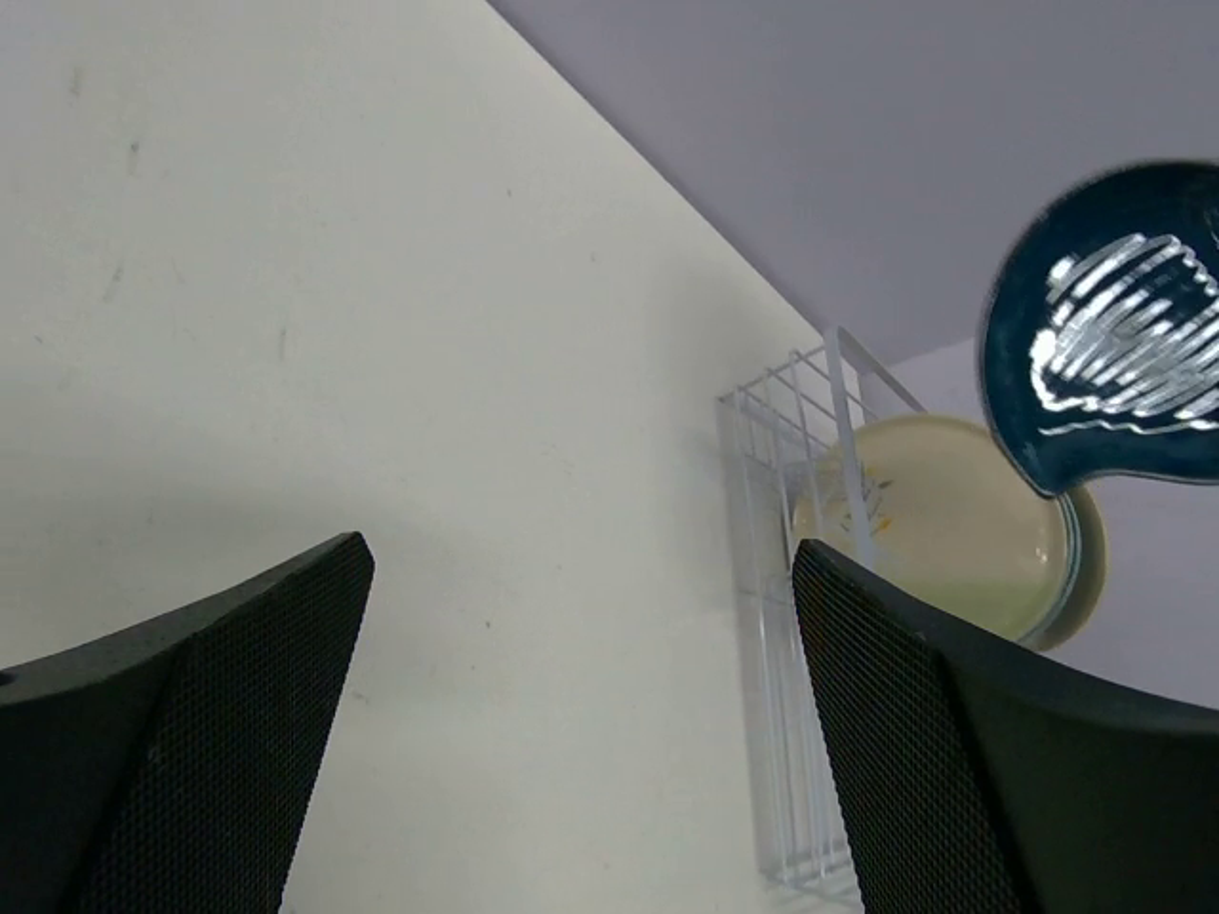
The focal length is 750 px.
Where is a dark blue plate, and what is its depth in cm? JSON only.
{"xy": [1098, 341], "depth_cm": 34.8}
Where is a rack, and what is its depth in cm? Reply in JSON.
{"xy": [789, 423], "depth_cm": 71.8}
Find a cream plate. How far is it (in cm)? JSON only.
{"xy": [966, 537], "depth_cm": 60.8}
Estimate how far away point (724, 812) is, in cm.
47.5
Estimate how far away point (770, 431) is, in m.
0.686
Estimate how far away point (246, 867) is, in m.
0.101
